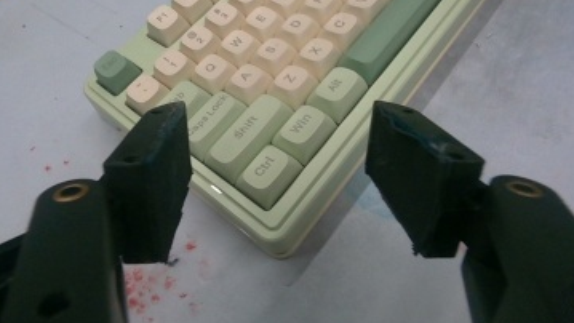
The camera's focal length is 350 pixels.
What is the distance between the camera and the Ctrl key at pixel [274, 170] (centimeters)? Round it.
13 centimeters
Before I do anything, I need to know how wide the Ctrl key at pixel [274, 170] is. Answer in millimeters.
22 millimeters
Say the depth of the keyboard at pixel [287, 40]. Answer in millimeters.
168 millimeters
